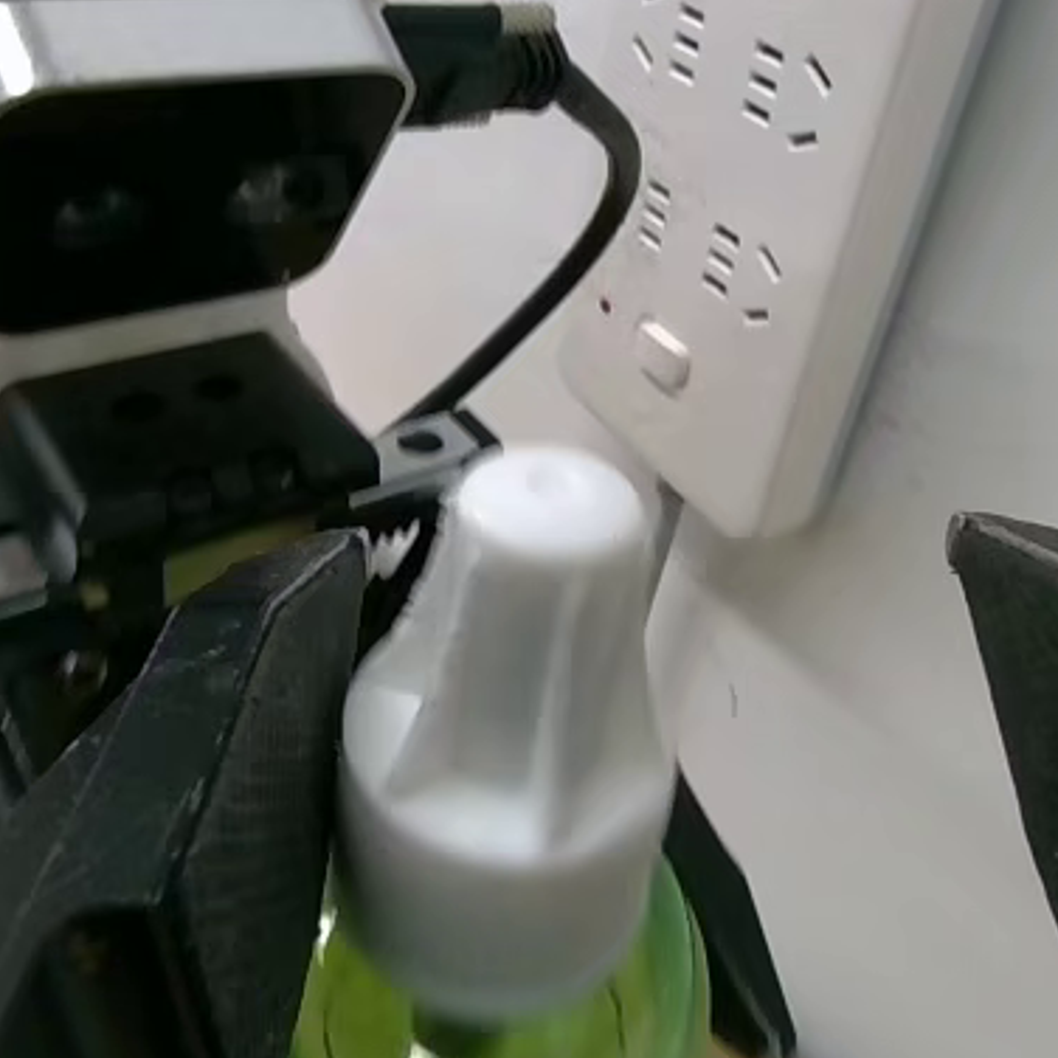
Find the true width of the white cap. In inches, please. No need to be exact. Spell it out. One inch
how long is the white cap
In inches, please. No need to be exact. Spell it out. Two inches
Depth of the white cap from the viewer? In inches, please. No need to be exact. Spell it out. Three inches
